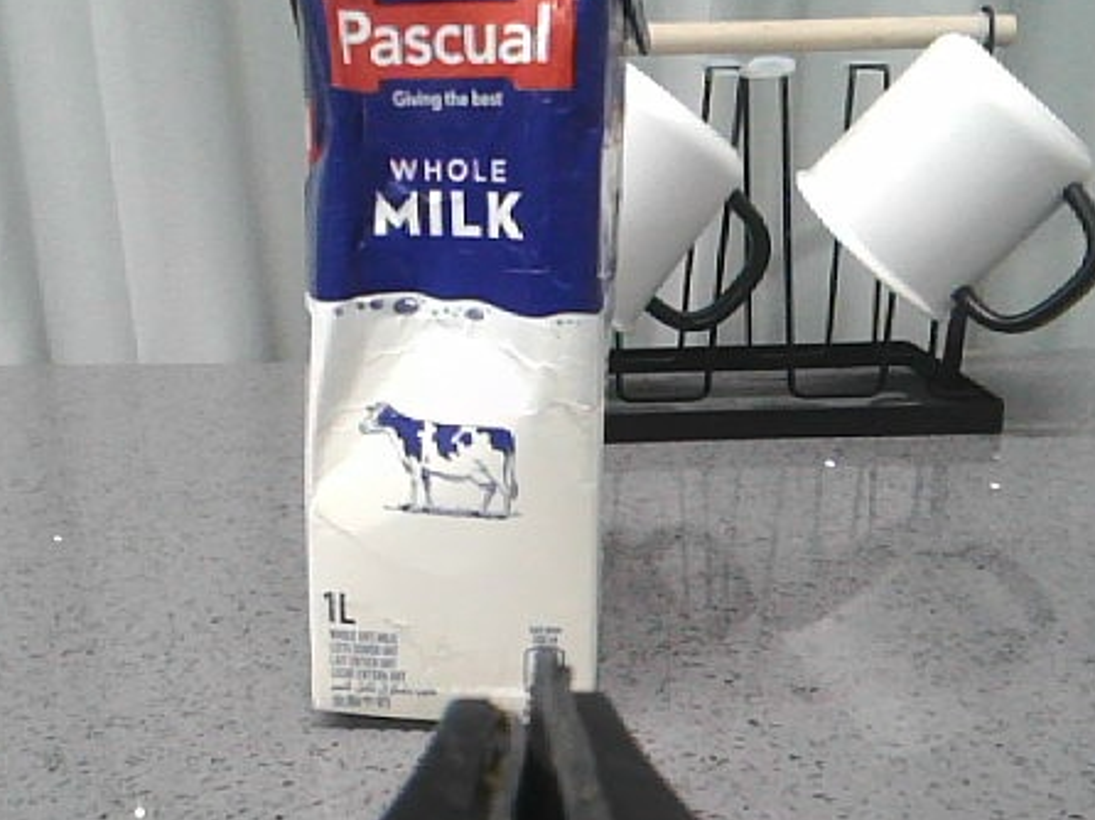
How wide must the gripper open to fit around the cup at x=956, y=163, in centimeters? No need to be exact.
12 cm
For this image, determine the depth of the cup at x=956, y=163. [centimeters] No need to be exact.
48 cm
